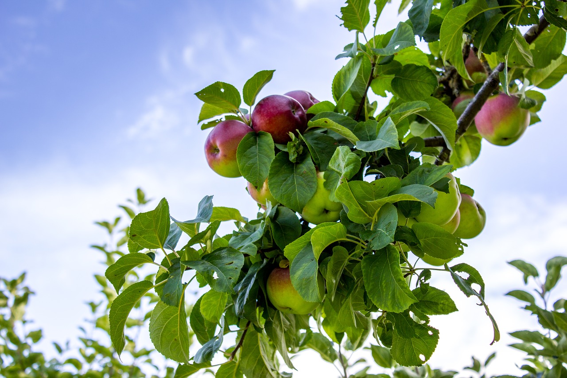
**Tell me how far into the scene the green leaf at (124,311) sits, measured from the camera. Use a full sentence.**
In this image, the depth of the green leaf at (124,311) is roughly 75.2 centimeters.

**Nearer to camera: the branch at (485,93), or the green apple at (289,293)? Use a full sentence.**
Comparing the branch at (485,93) and the green apple at (289,293), the smaller distance from the camera belongs to the green apple.

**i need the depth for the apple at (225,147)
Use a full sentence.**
The apple at (225,147) lies at roughly 88.4 centimeters from the camera.

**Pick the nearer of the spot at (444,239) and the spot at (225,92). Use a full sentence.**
Looking at the spot at (444,239) and the spot at (225,92), the camera sits closer to the spot at (444,239).

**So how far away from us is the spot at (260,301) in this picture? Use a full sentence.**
The spot at (260,301) appears at a camera distance of 84.0 centimeters.

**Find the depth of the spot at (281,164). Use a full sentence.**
The range from the camera to the spot at (281,164) is 80.4 centimeters.

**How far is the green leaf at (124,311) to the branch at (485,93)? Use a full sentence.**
Measured in 3D, the distance from the green leaf at (124,311) to the branch at (485,93) is 58.5 centimeters.

